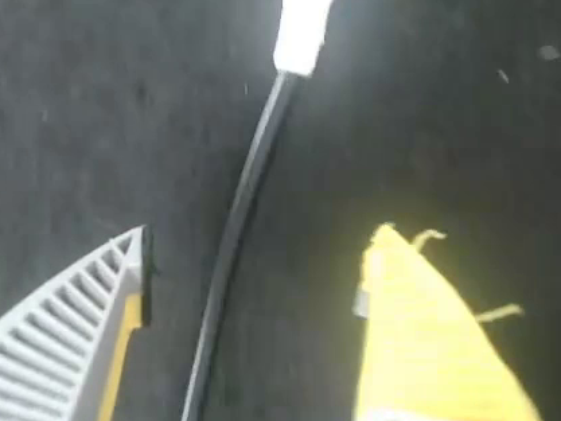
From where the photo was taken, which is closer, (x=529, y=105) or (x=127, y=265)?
(x=127, y=265)

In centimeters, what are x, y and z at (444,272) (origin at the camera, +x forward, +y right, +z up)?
(15.5, 3.9, -1.5)

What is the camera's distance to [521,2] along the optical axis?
0.505ft

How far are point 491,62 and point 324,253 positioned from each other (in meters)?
0.061

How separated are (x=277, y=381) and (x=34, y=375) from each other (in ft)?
0.254

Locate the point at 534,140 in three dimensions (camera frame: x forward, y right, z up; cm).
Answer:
(15.6, 6.1, 1.7)

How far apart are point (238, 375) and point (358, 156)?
0.061 m

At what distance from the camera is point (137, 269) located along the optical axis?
4.40 inches

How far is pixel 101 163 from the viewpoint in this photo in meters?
0.147

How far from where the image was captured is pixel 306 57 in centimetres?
14.9

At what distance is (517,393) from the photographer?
0.091m

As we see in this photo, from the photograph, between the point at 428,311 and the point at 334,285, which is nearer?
the point at 428,311

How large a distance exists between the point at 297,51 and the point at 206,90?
2.4 cm

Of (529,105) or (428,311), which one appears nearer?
(428,311)

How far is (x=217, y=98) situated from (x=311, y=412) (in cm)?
7.9

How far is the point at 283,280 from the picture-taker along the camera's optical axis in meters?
0.152

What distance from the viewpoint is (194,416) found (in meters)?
0.152

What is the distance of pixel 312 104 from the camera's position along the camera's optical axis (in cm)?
15.0

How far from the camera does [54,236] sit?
146 millimetres

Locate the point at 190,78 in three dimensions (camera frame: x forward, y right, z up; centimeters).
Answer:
(14.7, -2.2, 3.2)

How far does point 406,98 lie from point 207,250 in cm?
6.1
